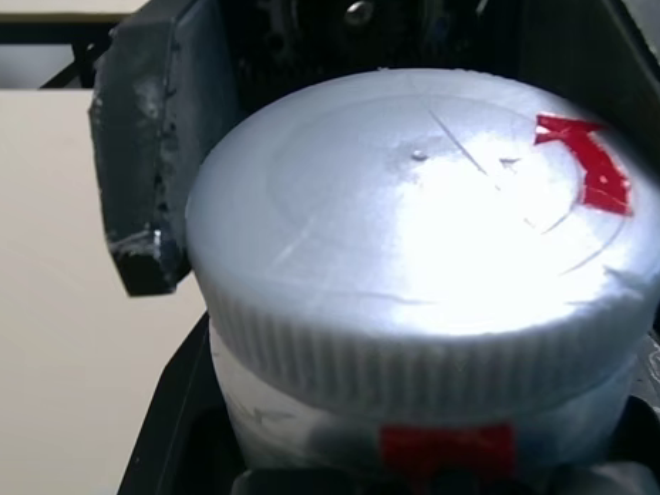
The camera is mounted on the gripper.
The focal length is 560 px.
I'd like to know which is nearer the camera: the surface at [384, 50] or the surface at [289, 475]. The surface at [289, 475]
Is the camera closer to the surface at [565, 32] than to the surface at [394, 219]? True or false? False
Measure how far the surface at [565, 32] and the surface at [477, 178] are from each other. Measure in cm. 4.6cm
